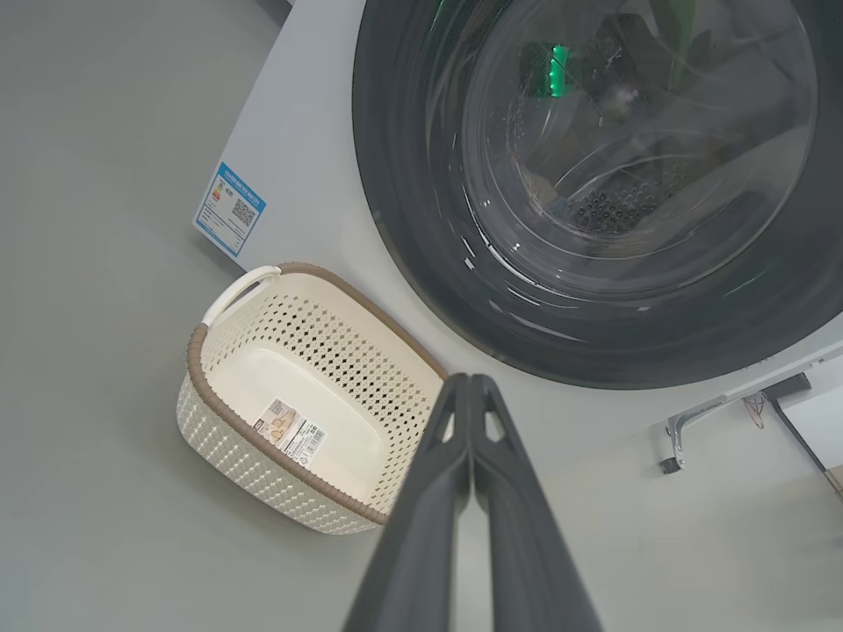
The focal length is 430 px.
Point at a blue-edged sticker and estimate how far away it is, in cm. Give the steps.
Pixel: (232, 209)
Opposite edges: (206, 196), (255, 224)
Size in the image = √((255 - 206)² + (224 - 196)²) = 56 px
Physical size ≈ 7.0 cm
Distance from the camera = focal length · physical size / size in the image = 430 · 7.0 / 56 = 53.8 cm
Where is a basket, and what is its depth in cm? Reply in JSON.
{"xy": [298, 345], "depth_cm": 54.5}
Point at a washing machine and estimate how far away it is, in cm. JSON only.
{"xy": [649, 194], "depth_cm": 41.5}
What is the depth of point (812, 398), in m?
2.793
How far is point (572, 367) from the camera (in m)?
0.446
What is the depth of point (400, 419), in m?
0.558
